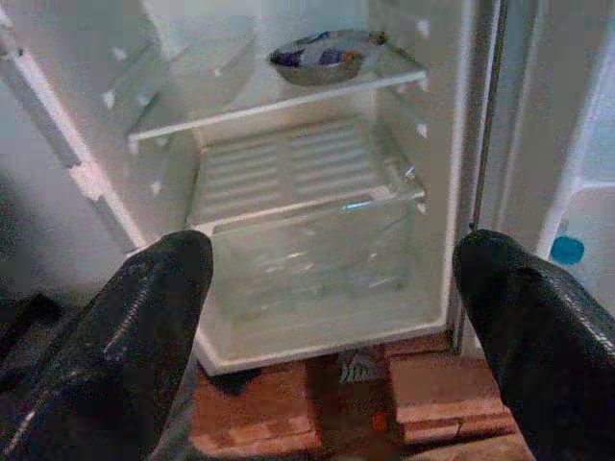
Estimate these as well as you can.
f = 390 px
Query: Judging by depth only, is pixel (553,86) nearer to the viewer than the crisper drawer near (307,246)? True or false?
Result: true
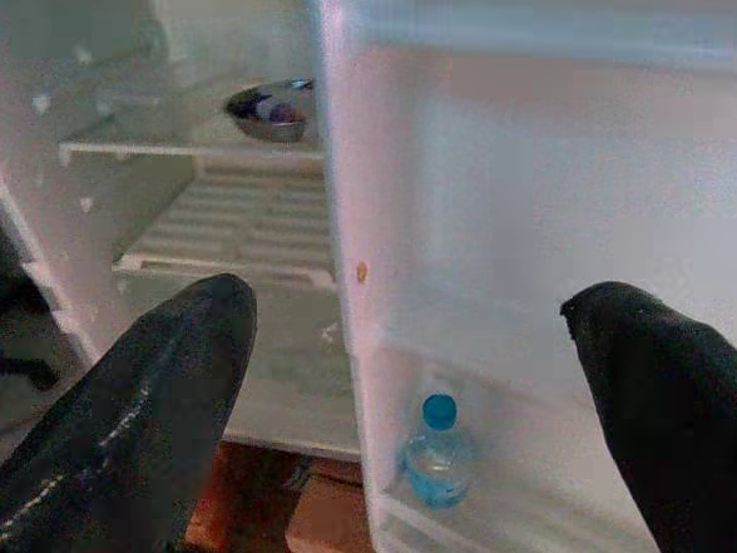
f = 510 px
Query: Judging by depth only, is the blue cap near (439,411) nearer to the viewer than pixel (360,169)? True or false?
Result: false
